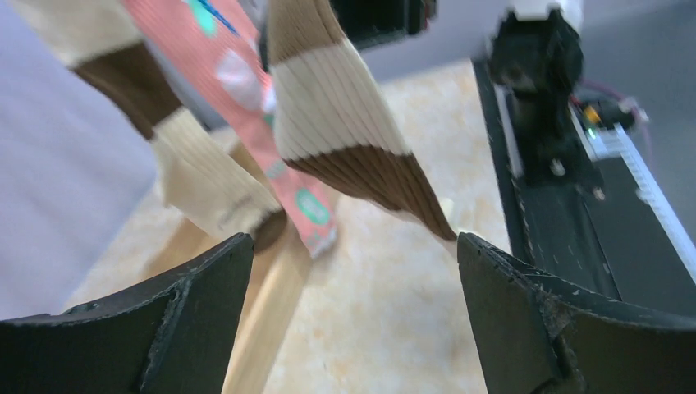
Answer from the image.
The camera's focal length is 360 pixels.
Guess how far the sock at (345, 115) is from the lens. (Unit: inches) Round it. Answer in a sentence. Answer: Relative to the camera, the sock at (345, 115) sits at a depth of 5 inches.
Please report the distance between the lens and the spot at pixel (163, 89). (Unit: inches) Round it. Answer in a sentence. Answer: The distance between the lens and the spot at pixel (163, 89) is 12 inches.
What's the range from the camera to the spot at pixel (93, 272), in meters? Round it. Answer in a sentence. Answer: From where the picture was taken, the spot at pixel (93, 272) is about 0.63 meters away.
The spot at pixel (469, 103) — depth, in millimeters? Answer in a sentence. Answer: In camera coordinates, the spot at pixel (469, 103) has a depth of 573 millimeters.
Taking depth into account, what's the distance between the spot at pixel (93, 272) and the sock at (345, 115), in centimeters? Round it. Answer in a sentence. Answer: Measured in 3D, the distance from the spot at pixel (93, 272) to the sock at (345, 115) is 71 centimeters.
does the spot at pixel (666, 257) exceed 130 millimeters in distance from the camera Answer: yes
